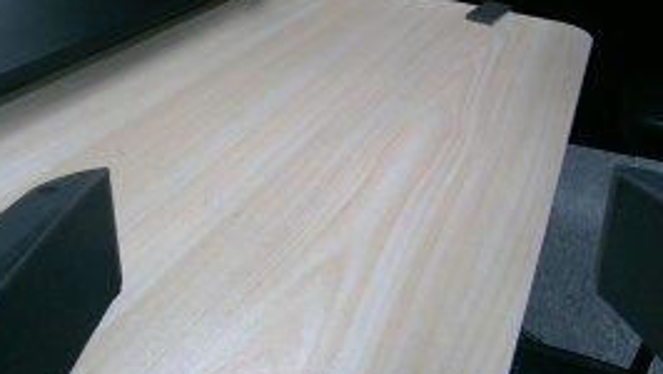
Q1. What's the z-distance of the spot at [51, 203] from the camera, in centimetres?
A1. Close to 7.7 centimetres.

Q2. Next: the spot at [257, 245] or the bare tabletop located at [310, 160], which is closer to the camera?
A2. Going with the spot at [257, 245].

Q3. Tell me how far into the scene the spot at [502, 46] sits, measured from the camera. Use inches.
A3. The camera is 13.2 inches from the spot at [502, 46].

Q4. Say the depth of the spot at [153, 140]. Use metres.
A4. It's 0.220 metres away.

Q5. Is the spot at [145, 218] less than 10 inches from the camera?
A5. Yes.

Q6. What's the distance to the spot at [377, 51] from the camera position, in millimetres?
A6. It's about 315 millimetres away.

